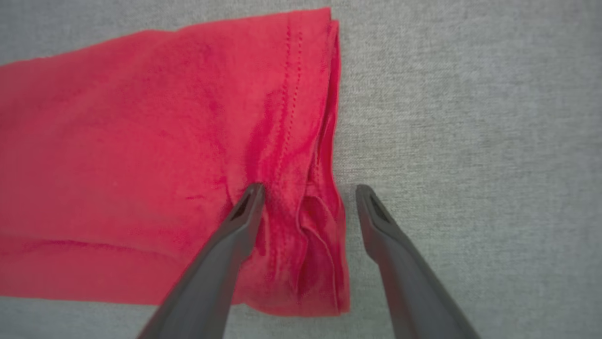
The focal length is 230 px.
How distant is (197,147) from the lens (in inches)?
4.44

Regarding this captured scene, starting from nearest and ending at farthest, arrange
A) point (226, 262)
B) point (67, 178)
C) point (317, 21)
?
point (226, 262)
point (317, 21)
point (67, 178)

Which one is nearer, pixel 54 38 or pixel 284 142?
pixel 284 142

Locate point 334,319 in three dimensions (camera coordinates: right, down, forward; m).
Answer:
(0.017, 0.073, 0.111)

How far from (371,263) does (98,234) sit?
0.144 meters

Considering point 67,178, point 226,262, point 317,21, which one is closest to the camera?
point 226,262

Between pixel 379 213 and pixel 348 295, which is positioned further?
pixel 348 295

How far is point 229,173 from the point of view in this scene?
0.108 m

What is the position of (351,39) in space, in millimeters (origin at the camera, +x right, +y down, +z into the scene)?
(23, -59, 104)

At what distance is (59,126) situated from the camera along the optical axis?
121 mm

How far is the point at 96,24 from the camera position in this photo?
0.121m

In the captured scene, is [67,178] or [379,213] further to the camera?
[67,178]

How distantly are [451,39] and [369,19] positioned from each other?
37mm

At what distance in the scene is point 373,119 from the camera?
103mm

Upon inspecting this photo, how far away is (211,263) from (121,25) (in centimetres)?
13.7

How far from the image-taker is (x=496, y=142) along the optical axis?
97 mm

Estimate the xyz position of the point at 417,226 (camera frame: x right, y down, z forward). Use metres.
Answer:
(0.053, 0.026, 0.102)

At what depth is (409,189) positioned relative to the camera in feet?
0.335

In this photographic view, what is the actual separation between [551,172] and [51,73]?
0.832 ft

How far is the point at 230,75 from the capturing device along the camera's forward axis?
0.104 metres

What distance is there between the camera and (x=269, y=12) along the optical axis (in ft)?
0.356

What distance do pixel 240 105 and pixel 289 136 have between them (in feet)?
0.087

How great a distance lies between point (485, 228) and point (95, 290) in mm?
209
